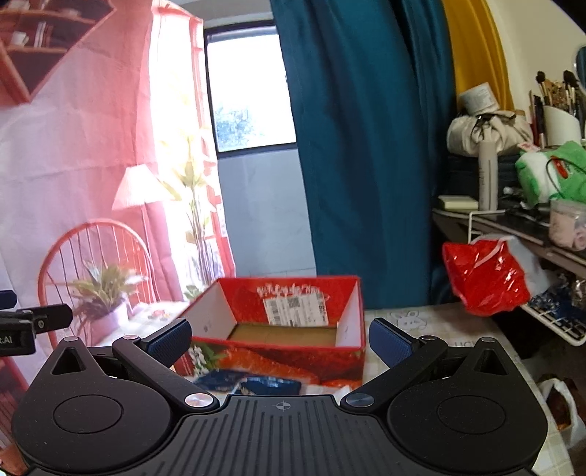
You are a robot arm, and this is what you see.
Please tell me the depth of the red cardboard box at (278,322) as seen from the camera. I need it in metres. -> about 0.582 m
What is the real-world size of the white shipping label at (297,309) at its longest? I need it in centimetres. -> about 12.6 cm
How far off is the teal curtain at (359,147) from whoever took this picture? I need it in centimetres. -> about 51.4 cm
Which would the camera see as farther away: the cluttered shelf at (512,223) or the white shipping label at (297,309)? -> the white shipping label
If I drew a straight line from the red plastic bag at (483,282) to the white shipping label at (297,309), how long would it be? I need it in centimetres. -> about 36.7 cm
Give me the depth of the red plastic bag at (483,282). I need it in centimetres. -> about 35.4 cm
